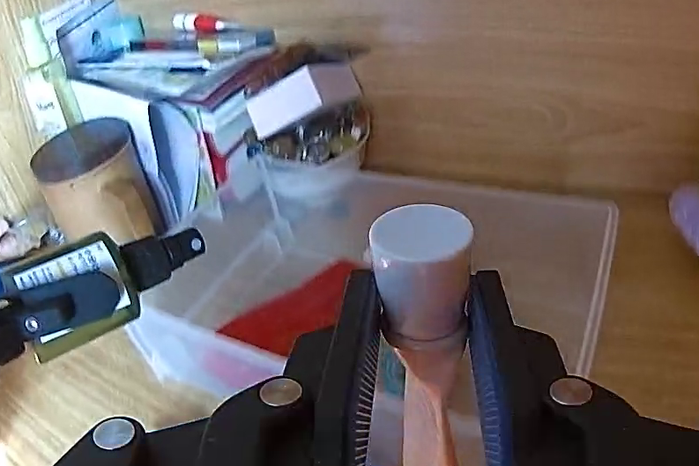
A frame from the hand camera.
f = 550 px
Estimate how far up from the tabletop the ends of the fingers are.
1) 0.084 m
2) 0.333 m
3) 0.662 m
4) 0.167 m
4)
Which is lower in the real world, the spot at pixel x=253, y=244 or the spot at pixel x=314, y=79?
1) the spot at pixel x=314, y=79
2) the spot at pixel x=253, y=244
2)
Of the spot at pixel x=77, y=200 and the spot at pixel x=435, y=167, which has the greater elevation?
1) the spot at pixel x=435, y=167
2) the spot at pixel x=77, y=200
2)
